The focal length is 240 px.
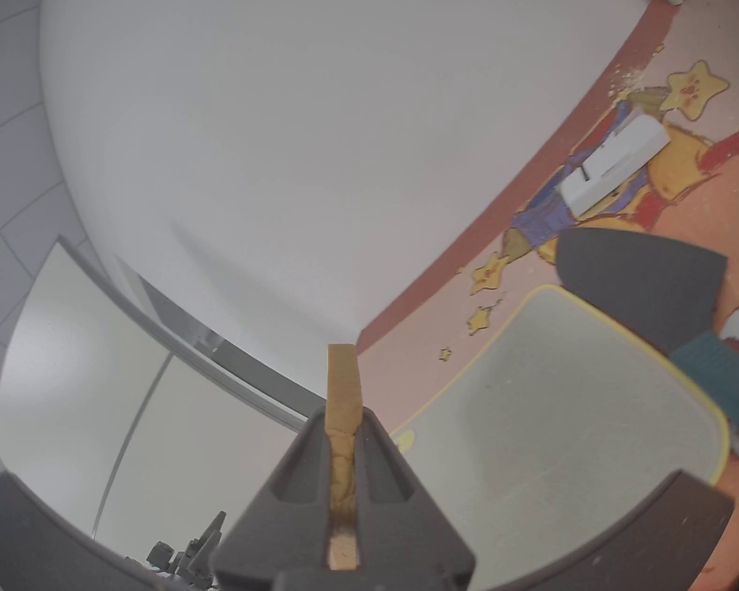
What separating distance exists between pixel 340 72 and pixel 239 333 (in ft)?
3.918

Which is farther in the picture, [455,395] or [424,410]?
[424,410]

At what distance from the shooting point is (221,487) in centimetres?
45.5

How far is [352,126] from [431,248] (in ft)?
0.912

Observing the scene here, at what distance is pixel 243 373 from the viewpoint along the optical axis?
2354 millimetres

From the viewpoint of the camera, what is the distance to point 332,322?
31.33 inches

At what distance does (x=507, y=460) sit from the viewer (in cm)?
13.7

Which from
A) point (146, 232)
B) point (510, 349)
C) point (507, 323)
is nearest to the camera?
point (510, 349)

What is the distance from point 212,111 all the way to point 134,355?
0.625m

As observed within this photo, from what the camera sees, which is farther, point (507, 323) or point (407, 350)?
point (407, 350)

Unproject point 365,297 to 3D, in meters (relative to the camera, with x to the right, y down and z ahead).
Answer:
(-0.011, 0.006, 0.659)

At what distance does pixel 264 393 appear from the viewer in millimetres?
2328

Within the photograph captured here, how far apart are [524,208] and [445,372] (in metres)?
0.232

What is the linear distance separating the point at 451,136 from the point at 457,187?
3.39 inches

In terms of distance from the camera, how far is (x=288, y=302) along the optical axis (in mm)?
796

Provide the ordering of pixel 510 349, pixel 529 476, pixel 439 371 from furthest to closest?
pixel 439 371, pixel 510 349, pixel 529 476

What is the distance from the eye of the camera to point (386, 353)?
471 millimetres

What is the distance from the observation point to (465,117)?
1.003 ft

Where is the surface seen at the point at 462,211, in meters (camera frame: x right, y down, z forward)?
(0.170, -0.150, 0.416)

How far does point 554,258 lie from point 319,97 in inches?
16.53

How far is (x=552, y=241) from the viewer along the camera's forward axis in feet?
0.691

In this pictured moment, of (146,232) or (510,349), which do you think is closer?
(510,349)

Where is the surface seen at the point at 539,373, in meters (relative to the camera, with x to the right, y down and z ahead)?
(0.124, 0.057, 0.155)
